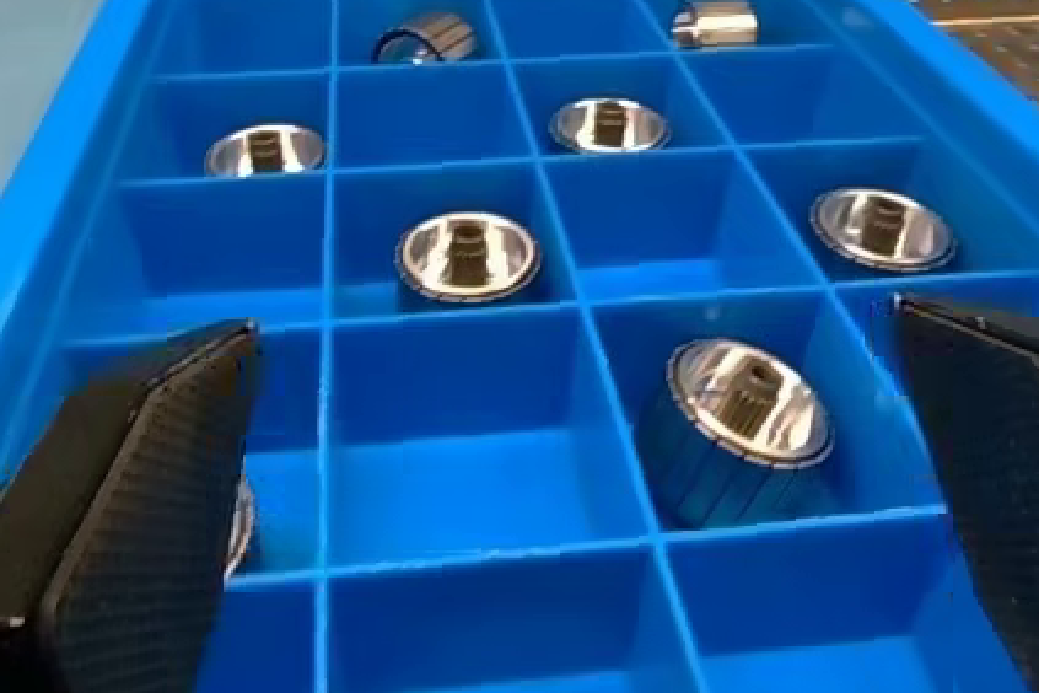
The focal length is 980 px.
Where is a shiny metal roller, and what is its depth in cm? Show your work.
Location: (735, 438)
Edge pixels: (648, 400), (809, 481)
Span in the image = √((809 − 648)² + (481 − 400)²) = 180 px
Actual span ≈ 3.2 cm
Depth = focal length × actual span ÷ span in the image = 980 × 3.2 ÷ 180 = 17.4 cm
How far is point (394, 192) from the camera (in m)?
0.23
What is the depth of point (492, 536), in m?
0.19
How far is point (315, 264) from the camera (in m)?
0.24
